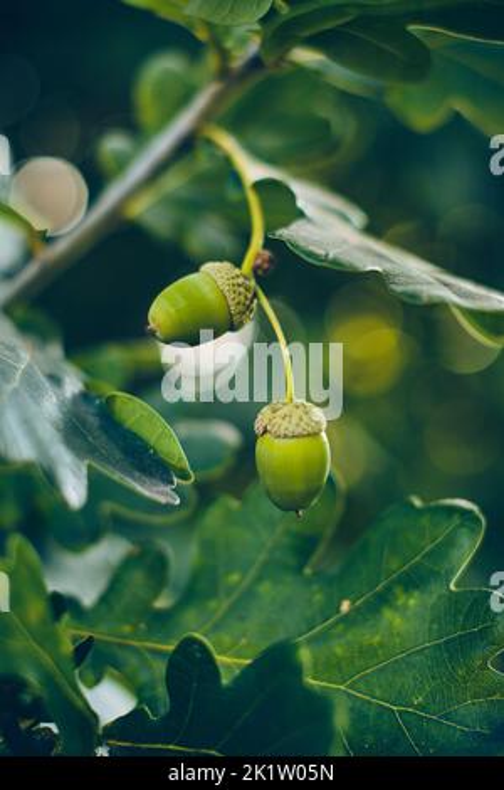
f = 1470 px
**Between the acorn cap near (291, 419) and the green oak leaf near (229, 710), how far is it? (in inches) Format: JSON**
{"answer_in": 2.7}

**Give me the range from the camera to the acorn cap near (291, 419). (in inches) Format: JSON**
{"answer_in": 13.4}

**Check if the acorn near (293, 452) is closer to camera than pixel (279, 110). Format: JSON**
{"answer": true}

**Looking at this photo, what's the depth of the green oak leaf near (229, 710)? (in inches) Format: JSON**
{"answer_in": 13.2}

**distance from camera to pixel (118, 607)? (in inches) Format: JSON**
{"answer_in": 15.8}

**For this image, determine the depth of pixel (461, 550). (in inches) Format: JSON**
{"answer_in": 14.4}

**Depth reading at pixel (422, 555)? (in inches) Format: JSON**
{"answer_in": 14.6}

